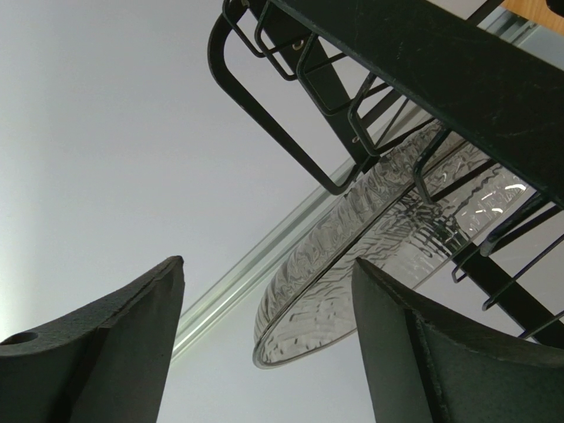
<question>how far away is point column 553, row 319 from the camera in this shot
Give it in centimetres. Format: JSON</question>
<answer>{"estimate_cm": 21.1}</answer>
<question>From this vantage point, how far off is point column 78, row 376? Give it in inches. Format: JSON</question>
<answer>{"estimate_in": 2.5}</answer>
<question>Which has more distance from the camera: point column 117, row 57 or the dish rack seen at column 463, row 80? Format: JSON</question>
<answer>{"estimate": "point column 117, row 57"}</answer>
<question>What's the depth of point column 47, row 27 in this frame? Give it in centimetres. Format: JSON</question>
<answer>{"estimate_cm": 19.2}</answer>
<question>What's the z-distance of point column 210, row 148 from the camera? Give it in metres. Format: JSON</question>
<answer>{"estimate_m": 0.322}</answer>
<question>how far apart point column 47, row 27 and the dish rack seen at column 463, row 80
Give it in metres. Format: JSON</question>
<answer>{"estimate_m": 0.208}</answer>
